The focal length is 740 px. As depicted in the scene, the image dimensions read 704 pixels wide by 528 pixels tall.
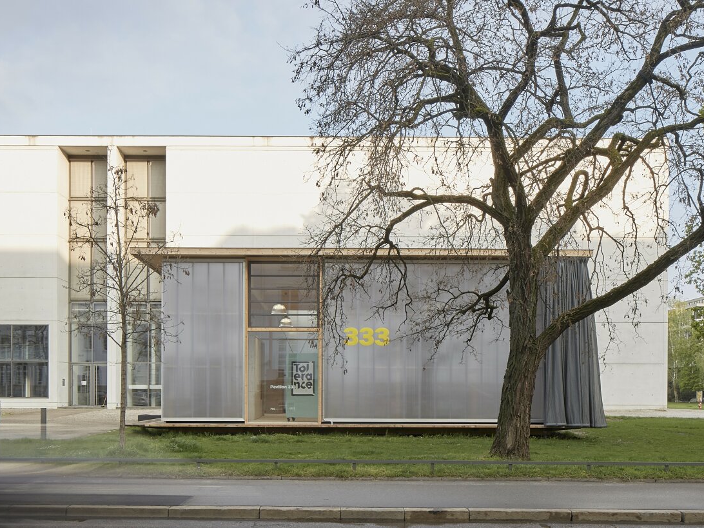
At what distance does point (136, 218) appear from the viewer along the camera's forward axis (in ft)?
128

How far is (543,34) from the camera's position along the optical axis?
44.9 feet

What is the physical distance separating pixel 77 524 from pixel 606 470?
8491 millimetres

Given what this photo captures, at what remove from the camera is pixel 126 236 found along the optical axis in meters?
36.7

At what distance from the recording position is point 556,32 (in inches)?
550

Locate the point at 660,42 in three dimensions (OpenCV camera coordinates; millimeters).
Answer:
(5621, -4041, 13504)

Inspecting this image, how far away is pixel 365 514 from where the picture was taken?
31.0 feet

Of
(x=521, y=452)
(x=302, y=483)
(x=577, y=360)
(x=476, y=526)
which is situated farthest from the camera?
(x=577, y=360)

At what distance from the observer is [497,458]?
13853 mm

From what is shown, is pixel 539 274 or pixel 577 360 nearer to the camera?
pixel 539 274

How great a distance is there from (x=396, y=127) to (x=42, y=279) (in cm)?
2908

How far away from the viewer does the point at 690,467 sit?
12966 mm

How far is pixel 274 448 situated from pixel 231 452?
1.37 meters

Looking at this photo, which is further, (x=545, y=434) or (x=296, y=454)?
(x=545, y=434)

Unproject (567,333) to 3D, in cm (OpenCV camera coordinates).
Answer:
(578, 187, 1993)

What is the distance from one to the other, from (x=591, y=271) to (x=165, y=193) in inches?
875

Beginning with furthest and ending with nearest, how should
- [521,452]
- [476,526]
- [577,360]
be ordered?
[577,360], [521,452], [476,526]

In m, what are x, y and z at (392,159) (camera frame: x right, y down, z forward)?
(0.68, -1.76, 12.46)

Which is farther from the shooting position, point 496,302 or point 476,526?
point 496,302

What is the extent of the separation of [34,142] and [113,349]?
36.2ft

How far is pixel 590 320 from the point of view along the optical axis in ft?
64.9

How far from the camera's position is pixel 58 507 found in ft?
31.2

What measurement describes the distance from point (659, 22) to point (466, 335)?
9.34m
